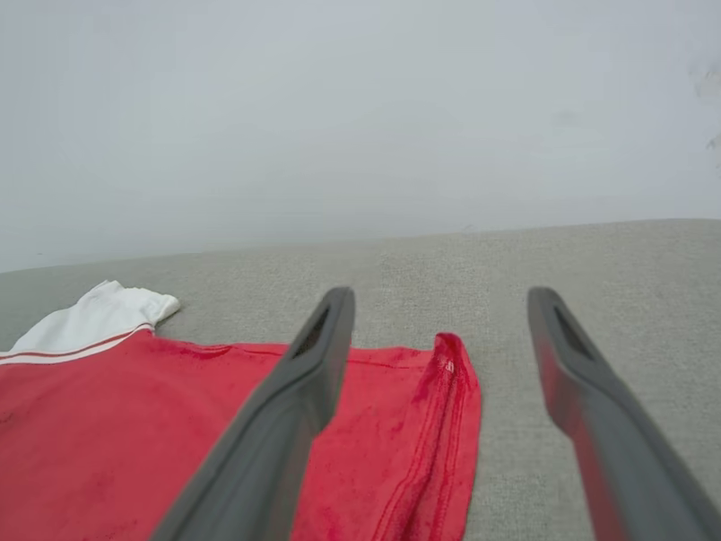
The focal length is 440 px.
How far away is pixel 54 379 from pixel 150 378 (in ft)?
0.301

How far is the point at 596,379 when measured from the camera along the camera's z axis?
7.3 centimetres

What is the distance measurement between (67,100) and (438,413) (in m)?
0.704

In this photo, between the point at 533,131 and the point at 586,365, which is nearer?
the point at 586,365

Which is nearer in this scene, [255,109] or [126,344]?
[126,344]

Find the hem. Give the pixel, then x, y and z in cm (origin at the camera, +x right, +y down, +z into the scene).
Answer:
(438, 423), at (4.7, 9.3, 26.0)

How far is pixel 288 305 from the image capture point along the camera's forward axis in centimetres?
41.0

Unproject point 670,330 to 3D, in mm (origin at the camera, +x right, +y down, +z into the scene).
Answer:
(223, 44, 283)

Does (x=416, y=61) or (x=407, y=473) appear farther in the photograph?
(x=416, y=61)

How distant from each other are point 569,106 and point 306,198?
0.393m

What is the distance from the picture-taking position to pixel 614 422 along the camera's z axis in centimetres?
6.6

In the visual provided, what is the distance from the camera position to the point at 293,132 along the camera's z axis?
0.630m

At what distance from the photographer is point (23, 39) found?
0.649 metres

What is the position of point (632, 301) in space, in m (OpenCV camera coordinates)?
(0.214, 0.024, 0.315)

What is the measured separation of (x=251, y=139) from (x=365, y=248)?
0.913ft

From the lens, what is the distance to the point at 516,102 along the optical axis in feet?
1.768

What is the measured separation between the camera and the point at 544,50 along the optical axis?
0.500m

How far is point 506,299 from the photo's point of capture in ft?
1.150
